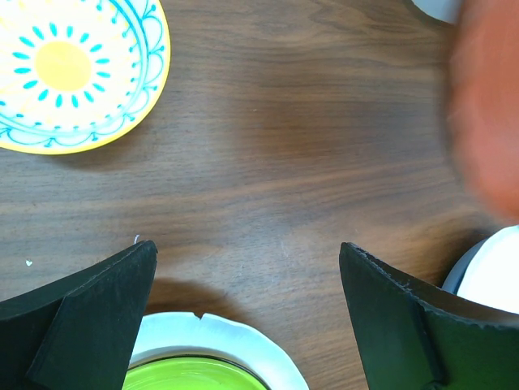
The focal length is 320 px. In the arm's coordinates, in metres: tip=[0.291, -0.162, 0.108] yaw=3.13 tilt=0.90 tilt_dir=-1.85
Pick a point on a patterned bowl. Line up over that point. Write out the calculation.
Patterned bowl: pixel (85, 62)
Where the gripper would land: (211, 231)
Offset right in the image ≈ -0.084 m
Offset up in the image ≈ 0.110 m
Image right, in the arm's axes = (cos(yaw), sin(yaw)) = (cos(3.13), sin(3.13)) = (-1.000, 0.012)
Image up, in the arm's axes = (-sin(yaw), cos(yaw)) = (-0.012, -1.000)
Move = offset right × image right + offset up × image up = -0.084 × (-1.000, 0.012) + 0.110 × (-0.012, -1.000) = (0.083, -0.111) m
Goal = tip + move = (0.291, -0.162) + (0.083, -0.111) = (0.374, -0.273) m
Length of the move = √(0.083² + (-0.111)²) = 0.139 m
Lined up before the move (within 0.02 m)? 0.139 ≥ 0.02, so no
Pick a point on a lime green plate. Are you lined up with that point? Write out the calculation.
Lime green plate: pixel (188, 373)
Where the gripper would land: (211, 231)
Offset right in the image ≈ -0.021 m
Offset up in the image ≈ -0.083 m
Image right, in the arm's axes = (cos(yaw), sin(yaw)) = (cos(3.13), sin(3.13)) = (-1.000, 0.012)
Image up, in the arm's axes = (-sin(yaw), cos(yaw)) = (-0.012, -1.000)
Move = offset right × image right + offset up × image up = -0.021 × (-1.000, 0.012) + (-0.083) × (-0.012, -1.000) = (0.022, 0.083) m
Goal = tip + move = (0.291, -0.162) + (0.022, 0.083) = (0.313, -0.079) m
Length of the move = √(0.022² + 0.083²) = 0.086 m
Lined up (within 0.02 m)? 0.086 ≥ 0.02, so no
